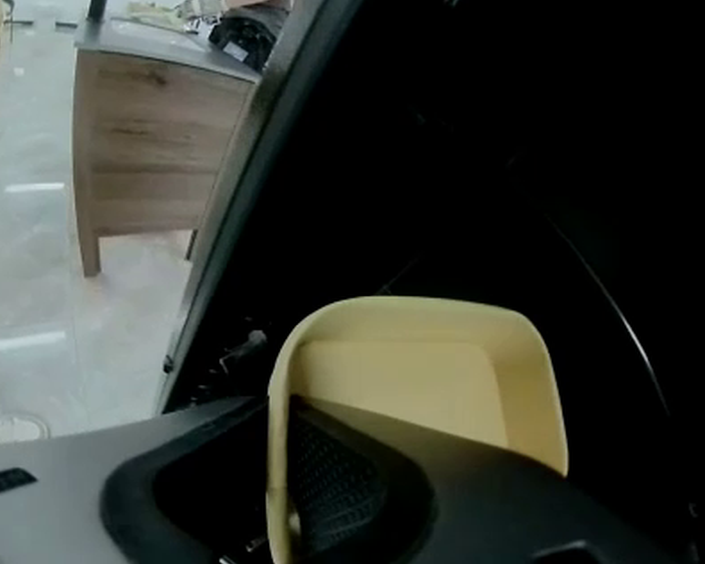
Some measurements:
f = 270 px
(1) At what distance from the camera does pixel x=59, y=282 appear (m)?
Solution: 0.571 m
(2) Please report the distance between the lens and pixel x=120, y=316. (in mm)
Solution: 682 mm
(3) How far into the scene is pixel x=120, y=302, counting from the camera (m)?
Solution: 0.705 m
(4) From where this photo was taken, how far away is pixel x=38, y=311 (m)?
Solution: 0.482 m
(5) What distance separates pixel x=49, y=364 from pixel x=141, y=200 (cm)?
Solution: 58.0 cm
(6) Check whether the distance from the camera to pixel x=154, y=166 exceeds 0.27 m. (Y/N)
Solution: Y
